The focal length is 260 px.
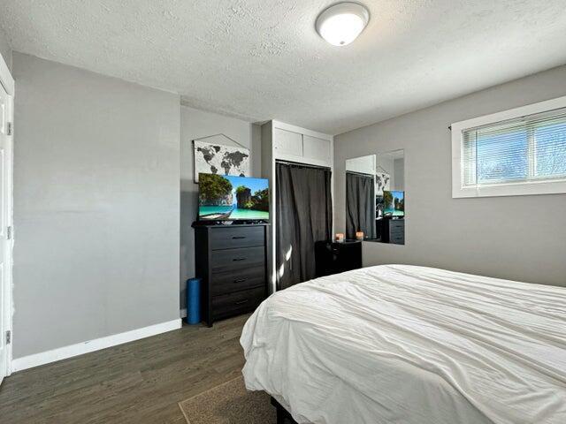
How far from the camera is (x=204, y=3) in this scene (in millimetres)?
1627

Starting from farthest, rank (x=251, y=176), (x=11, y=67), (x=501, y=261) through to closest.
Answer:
(x=251, y=176) > (x=501, y=261) > (x=11, y=67)

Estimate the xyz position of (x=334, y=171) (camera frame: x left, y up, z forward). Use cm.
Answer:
(-86, 67, 439)

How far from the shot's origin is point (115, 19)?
175 centimetres

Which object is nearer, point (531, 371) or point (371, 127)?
point (531, 371)

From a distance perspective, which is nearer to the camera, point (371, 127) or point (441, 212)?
point (441, 212)

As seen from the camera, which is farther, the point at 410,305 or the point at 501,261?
the point at 501,261

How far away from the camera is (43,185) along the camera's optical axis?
216cm

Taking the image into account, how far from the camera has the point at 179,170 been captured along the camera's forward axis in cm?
297

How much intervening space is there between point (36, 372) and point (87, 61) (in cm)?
254

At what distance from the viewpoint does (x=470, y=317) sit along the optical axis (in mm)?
1272

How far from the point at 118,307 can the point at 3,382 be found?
32.0 inches

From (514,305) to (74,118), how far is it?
3.48 meters

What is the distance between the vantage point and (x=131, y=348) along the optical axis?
2.39 metres

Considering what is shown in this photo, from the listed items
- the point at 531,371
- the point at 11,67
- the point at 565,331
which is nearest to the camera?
the point at 531,371

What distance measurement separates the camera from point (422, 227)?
10.6 ft

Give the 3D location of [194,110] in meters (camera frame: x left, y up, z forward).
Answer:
(1.10, 1.26, 3.26)

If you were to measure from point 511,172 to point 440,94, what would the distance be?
3.53 feet

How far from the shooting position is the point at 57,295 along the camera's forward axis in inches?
86.6

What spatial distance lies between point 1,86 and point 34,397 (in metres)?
2.14

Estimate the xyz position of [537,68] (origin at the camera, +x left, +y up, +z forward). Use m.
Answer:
(-2.27, 1.28, 2.34)

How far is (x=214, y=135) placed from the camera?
3438 mm

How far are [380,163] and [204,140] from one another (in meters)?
2.42
